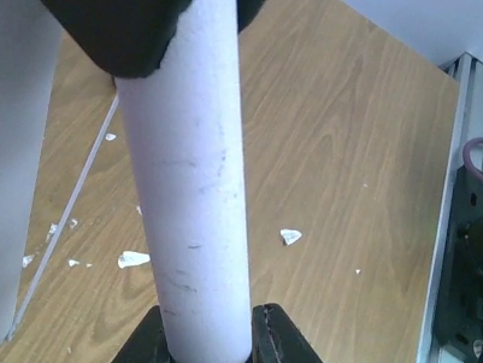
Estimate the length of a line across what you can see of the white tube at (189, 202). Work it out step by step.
Real size ≈ 1.3 cm
Endpoints: (141, 205), (244, 200)
Apparent size = √((244 - 141)² + (205 - 200)²) = 103 px
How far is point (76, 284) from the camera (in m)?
0.275
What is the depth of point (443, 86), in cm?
54.7
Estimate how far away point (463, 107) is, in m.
0.538
